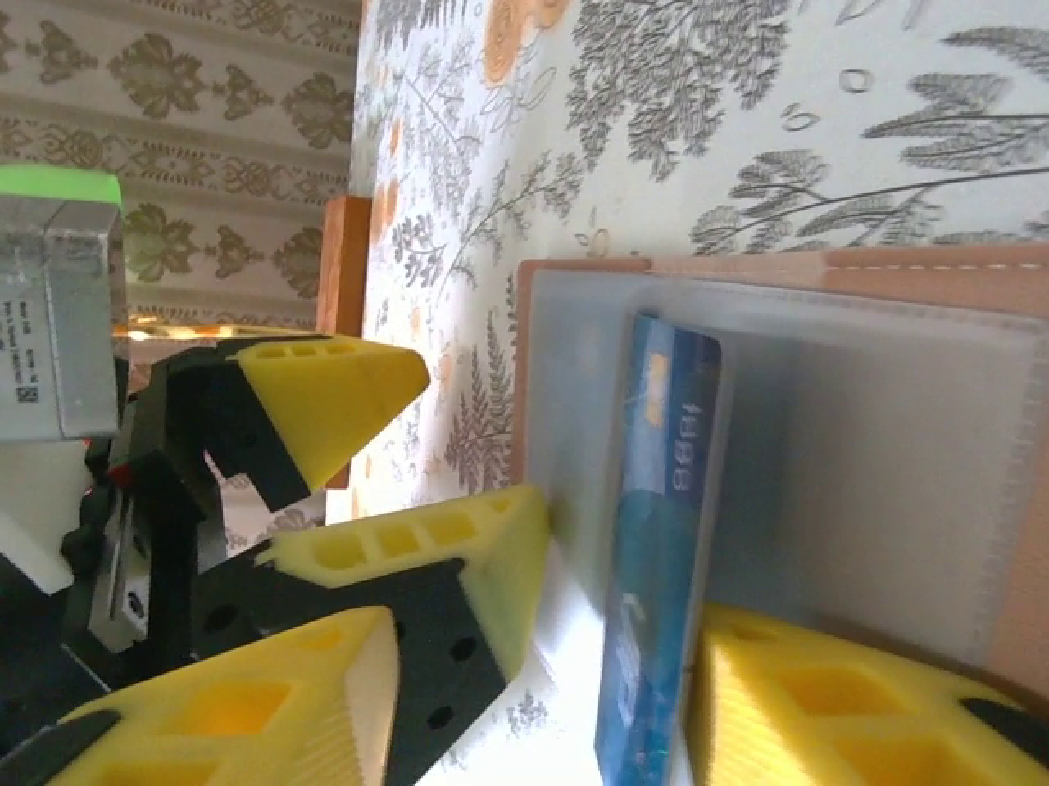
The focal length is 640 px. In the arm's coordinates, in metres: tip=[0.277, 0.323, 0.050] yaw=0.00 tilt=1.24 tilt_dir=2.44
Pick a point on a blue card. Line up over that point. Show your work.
Blue card: at (663, 493)
Where the gripper would land: (606, 630)
Offset right in the image ~ 0.017 m
Offset up in the image ~ 0.020 m
Image right, in the arm's axes = (cos(yaw), sin(yaw)) = (cos(0.00), sin(0.00)) = (1.000, 0.000)
Image up, in the arm's axes = (-sin(yaw), cos(yaw)) = (0.000, 1.000)
Move = offset right * image right + offset up * image up = 0.017 * (1.000, 0.000) + 0.020 * (0.000, 1.000) = (0.017, 0.020) m
New position = tip + move = (0.277, 0.323) + (0.017, 0.020) = (0.294, 0.343) m
Length of the move = sqrt(0.017**2 + 0.020**2) = 0.026 m
Lined up already (within 0.02 m)? 0.026 >= 0.02, so no
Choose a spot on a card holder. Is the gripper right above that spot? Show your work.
Card holder: at (918, 269)
Where the gripper would land: (606, 630)
Offset right in the image ~ 0.040 m
Offset up in the image ~ 0.048 m
Image right, in the arm's axes = (cos(yaw), sin(yaw)) = (cos(0.00), sin(0.00)) = (1.000, 0.000)
Image up, in the arm's axes = (-sin(yaw), cos(yaw)) = (0.000, 1.000)
Move = offset right * image right + offset up * image up = 0.040 * (1.000, 0.000) + 0.048 * (0.000, 1.000) = (0.040, 0.048) m
New position = tip + move = (0.277, 0.323) + (0.040, 0.048) = (0.317, 0.371) m
Length of the move = sqrt(0.040**2 + 0.048**2) = 0.062 m
Lined up (within 0.02 m)? 0.062 >= 0.02, so no
